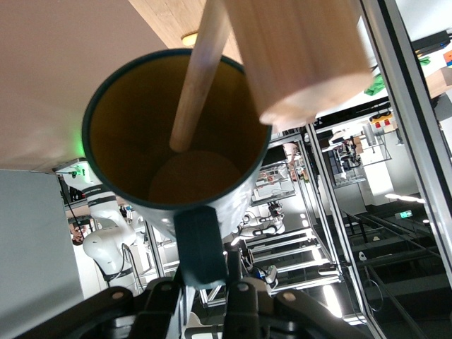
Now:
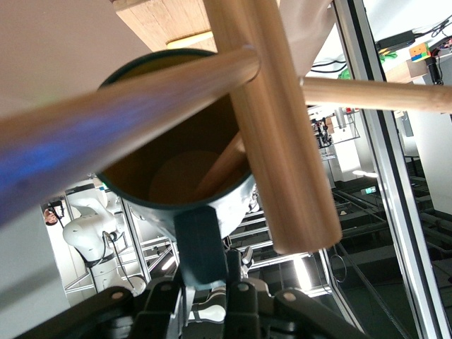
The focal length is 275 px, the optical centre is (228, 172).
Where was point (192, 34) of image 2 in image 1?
hidden
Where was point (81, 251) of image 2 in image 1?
[100, 264]
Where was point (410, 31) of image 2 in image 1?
[444, 31]
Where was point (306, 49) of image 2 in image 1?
hidden
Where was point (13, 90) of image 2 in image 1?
[35, 91]
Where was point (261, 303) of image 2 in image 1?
on the gripper
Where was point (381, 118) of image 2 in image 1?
[416, 107]
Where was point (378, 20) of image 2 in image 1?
[408, 17]
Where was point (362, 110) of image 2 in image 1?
[393, 100]
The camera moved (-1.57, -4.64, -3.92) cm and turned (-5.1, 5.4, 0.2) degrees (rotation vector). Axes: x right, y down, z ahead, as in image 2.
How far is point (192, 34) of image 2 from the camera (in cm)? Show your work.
In image 1: hidden, so can't triangulate
Depth by eye: about 47.7 cm
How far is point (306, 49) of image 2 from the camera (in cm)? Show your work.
In image 1: hidden, so can't triangulate
Depth by eye: about 75.8 cm
